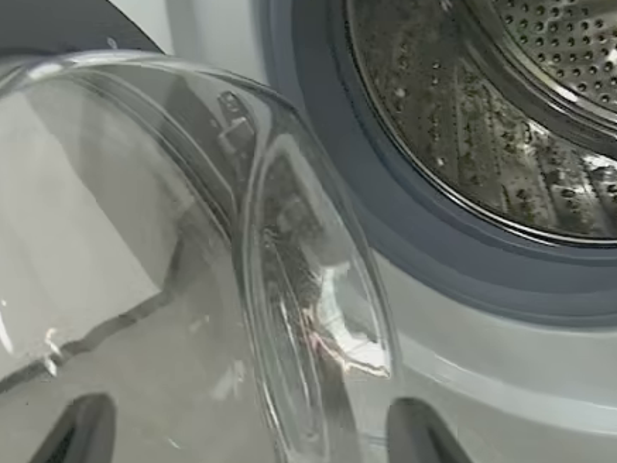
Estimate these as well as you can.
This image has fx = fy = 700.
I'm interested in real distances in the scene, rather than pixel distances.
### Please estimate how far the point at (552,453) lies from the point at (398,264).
17.8cm.

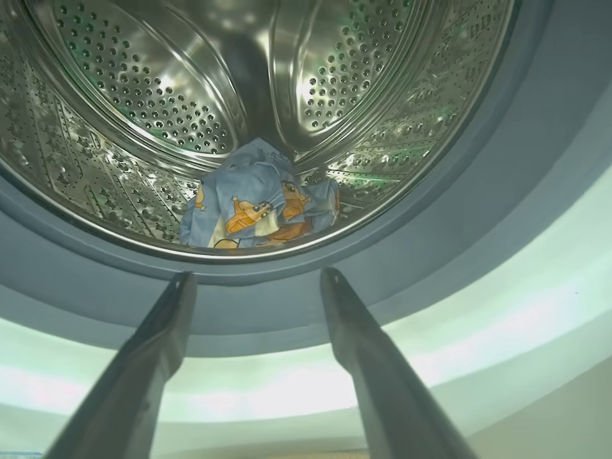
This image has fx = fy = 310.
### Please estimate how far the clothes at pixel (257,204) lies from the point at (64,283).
16.7cm.

